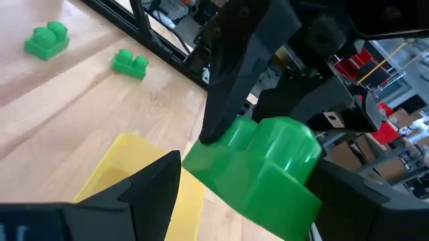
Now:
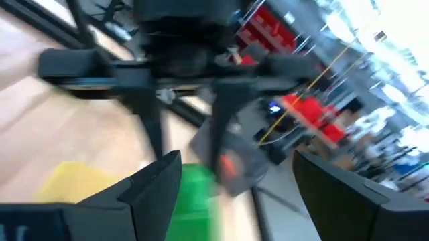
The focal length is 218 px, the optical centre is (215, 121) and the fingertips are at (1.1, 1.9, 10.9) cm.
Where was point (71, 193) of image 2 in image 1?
[127, 162]
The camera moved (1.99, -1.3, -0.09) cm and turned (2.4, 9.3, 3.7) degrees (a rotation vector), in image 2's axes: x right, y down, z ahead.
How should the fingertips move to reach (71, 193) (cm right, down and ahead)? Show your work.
In image 1: (127, 162)
Lens distortion: small, but the shift is too small to rely on once the turn is undone
Depth by eye ≈ 25.9 cm
Right of the camera ≈ -17.4 cm
Down from the camera ≈ 8.6 cm
Offset = (right, down, depth) - fingertips = (-17.4, 8.6, 25.9) - (1.1, 1.9, 10.9) = (-18.5, 6.7, 15.0) cm
Between the fingers? no
